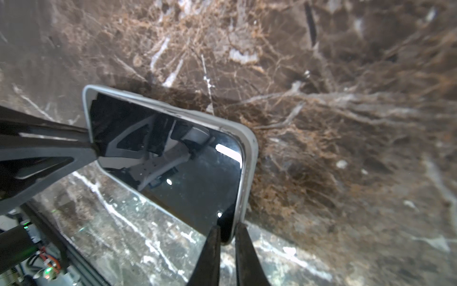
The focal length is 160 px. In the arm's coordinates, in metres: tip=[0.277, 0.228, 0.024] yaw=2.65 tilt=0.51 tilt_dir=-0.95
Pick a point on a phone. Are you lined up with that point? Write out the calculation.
Phone: pixel (181, 156)
Where the gripper would land: (229, 229)
Gap right in the image ≈ -0.034 m
Gap up in the image ≈ 0.038 m
Image right, in the arm's axes = (cos(yaw), sin(yaw)) = (cos(2.65), sin(2.65)) = (-0.882, 0.472)
Image up, in the arm's axes = (-sin(yaw), cos(yaw)) = (-0.472, -0.882)
Move = gap right * image right + gap up * image up = -0.034 * (-0.882, 0.472) + 0.038 * (-0.472, -0.882) = (0.012, -0.050) m
Goal = tip + move = (0.277, 0.228) + (0.012, -0.050) = (0.289, 0.178) m
Length of the move = sqrt(0.012^2 + (-0.050)^2) = 0.051 m
Lined up (within 0.02 m)? 0.051 >= 0.02, so no
